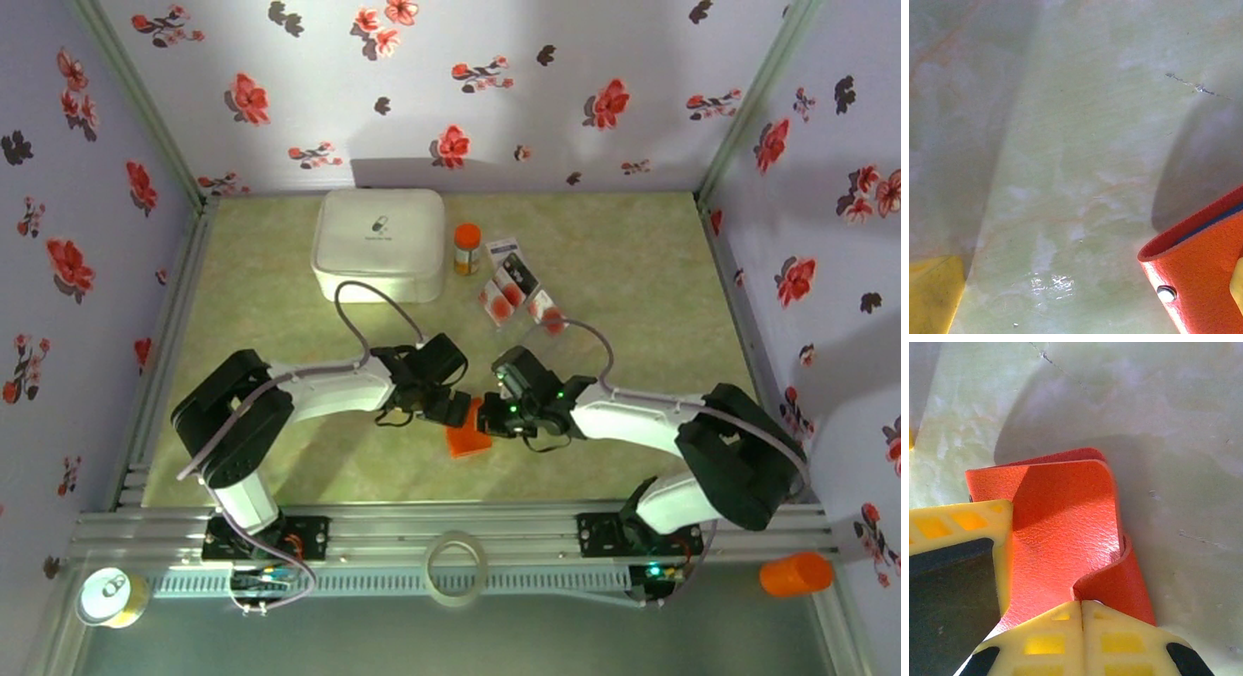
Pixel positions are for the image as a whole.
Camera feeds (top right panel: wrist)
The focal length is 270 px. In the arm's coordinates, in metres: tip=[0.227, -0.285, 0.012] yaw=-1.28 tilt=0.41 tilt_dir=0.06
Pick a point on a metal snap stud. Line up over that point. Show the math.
Metal snap stud: pixel (1167, 294)
Where the gripper would land: (1098, 249)
Offset right in the picture ≈ 0.022 m
Offset up in the picture ≈ -0.011 m
Picture right, in the arm's axes = (cos(yaw), sin(yaw)) = (cos(-1.28), sin(-1.28)) = (0.287, -0.958)
Picture up, in the arm's axes = (-sin(yaw), cos(yaw)) = (0.958, 0.287)
Move = offset right × picture right + offset up × picture up = 0.022 × (0.287, -0.958) + (-0.011) × (0.958, 0.287) = (-0.004, -0.024) m
New position = tip + move = (0.227, -0.285) + (-0.004, -0.024) = (0.223, -0.309) m
Length of the move = √((-0.004)² + (-0.024)²) = 0.024 m
Lined up already (within 0.02 m)? 0.024 ≥ 0.02, so no
